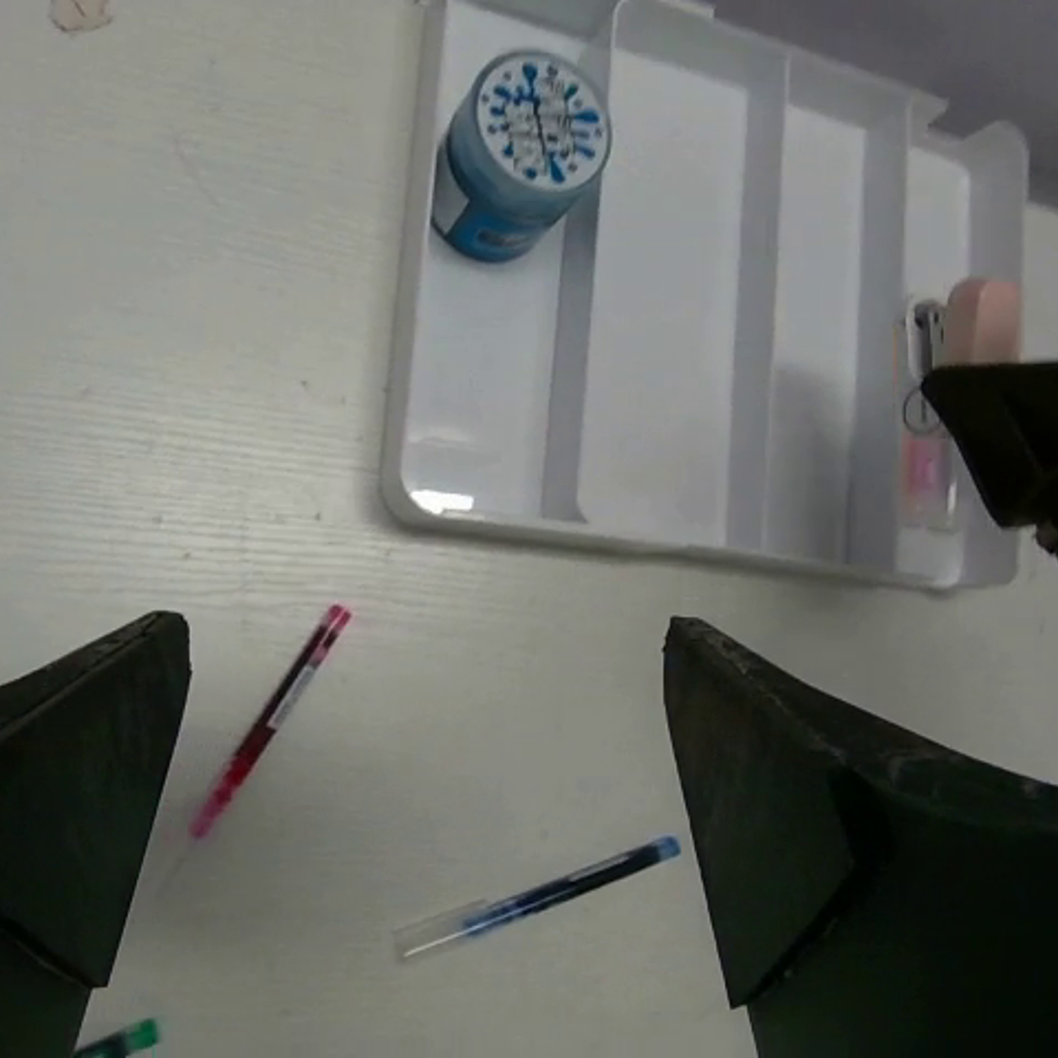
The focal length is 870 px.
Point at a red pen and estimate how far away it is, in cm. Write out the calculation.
Pixel: (252, 748)
Opposite edges: (192, 836), (344, 608)
Span in the image = sqrt((344 - 192)^2 + (836 - 608)^2) = 274 px
Physical span ≈ 11.3 cm
Depth = focal length * physical span / span in the image = 870 * 11.3 / 274 = 35.9 cm
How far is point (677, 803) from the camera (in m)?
0.425
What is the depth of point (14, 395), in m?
0.353
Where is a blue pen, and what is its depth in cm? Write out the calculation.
Pixel: (472, 920)
Opposite edges: (398, 947), (679, 849)
Span in the image = sqrt((679 - 398)^2 + (947 - 849)^2) = 298 px
Physical span ≈ 14.1 cm
Depth = focal length * physical span / span in the image = 870 * 14.1 / 298 = 41.2 cm
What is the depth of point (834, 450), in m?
0.468
